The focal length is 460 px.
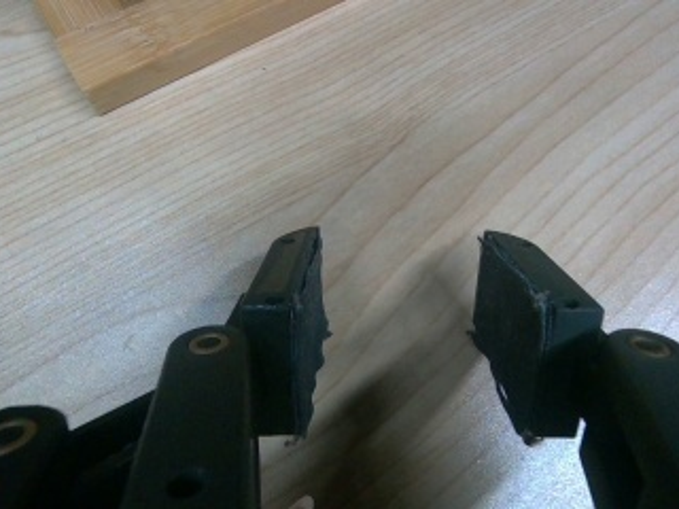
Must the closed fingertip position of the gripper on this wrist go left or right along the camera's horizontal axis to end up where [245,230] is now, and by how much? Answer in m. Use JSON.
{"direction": "left", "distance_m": 0.038}

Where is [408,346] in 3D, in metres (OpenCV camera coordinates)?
(0.016, 0.022, 0.108)

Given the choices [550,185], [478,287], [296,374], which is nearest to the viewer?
[296,374]

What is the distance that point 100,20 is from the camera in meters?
0.128

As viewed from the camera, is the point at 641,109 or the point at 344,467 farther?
the point at 641,109

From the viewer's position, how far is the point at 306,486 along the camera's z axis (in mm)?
98

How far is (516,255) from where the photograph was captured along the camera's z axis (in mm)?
81

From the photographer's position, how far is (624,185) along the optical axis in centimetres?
12.2

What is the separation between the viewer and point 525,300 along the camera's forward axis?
72 millimetres

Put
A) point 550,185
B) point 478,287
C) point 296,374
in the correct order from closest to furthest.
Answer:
point 296,374 → point 478,287 → point 550,185

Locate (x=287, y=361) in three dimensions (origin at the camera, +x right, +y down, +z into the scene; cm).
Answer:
(-0.8, 1.7, 7.3)

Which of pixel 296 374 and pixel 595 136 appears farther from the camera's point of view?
pixel 595 136

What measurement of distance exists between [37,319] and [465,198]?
4.33 inches

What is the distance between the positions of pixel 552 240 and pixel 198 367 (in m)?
0.093

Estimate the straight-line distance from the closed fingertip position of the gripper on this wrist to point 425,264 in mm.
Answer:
9

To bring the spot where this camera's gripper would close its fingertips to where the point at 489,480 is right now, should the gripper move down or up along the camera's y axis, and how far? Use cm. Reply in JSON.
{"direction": "down", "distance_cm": 4.1}

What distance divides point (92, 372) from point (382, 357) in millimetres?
67

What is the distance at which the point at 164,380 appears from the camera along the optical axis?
2.47 inches

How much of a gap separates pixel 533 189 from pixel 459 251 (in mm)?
28

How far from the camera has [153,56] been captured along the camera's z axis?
0.409 feet

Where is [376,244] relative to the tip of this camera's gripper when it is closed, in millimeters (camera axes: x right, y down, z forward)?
(-5, -10, 4)

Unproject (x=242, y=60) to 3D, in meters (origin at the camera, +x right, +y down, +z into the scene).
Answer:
(-0.028, -0.057, 0.137)

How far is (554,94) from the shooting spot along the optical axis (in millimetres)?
133

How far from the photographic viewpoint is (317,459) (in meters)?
0.100

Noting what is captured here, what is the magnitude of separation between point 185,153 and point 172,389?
8.2 cm

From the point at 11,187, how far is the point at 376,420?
111mm

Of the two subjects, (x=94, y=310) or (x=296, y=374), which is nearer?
(x=296, y=374)
